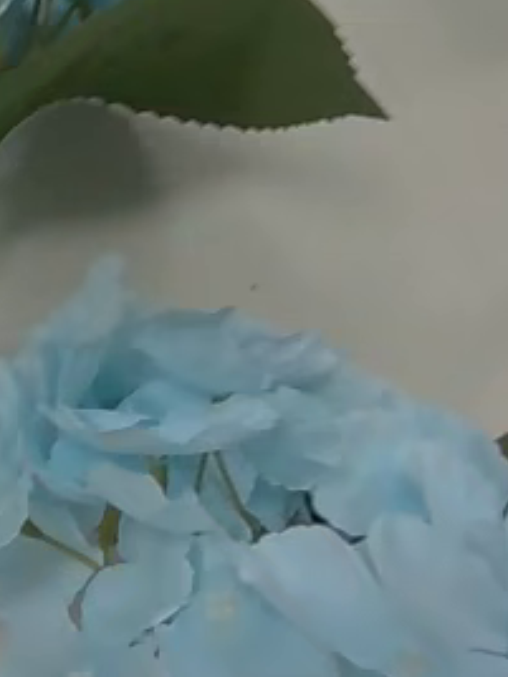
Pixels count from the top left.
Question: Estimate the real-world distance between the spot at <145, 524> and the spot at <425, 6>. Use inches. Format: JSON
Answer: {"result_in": 7.5}

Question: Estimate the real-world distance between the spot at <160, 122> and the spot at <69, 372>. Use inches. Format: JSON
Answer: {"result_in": 3.4}

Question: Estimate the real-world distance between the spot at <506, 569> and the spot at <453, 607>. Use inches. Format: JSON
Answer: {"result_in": 0.8}

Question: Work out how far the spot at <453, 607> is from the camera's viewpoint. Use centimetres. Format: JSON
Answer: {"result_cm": 21.0}

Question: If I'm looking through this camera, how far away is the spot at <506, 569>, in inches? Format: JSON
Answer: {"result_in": 8.8}

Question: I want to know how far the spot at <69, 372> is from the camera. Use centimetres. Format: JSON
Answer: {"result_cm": 23.3}

